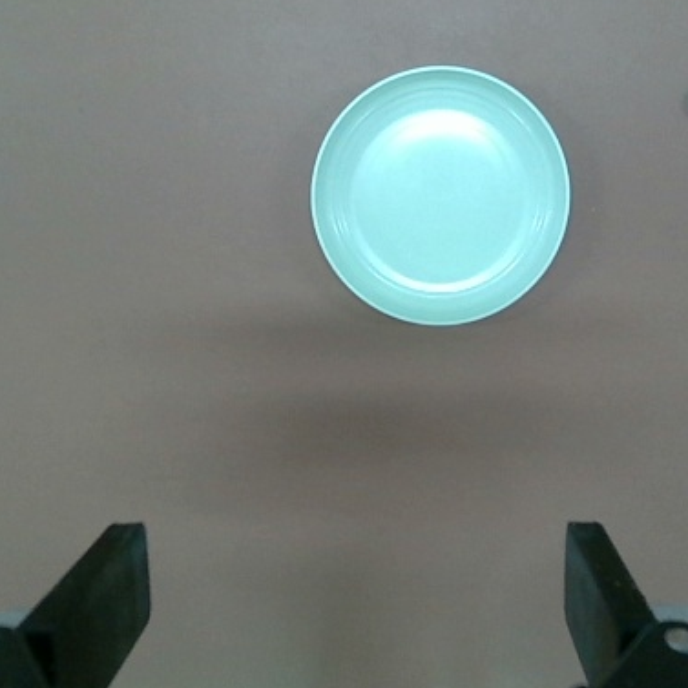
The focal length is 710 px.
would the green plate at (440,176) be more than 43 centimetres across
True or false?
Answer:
False
